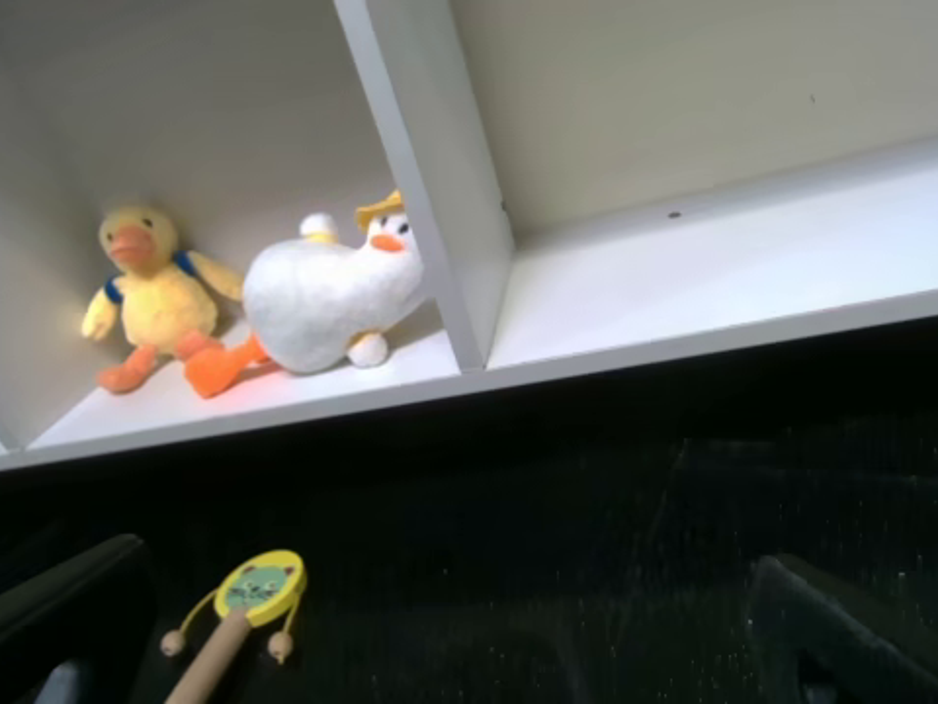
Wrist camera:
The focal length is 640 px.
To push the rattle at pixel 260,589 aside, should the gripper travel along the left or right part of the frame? left
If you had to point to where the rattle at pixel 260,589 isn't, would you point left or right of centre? right
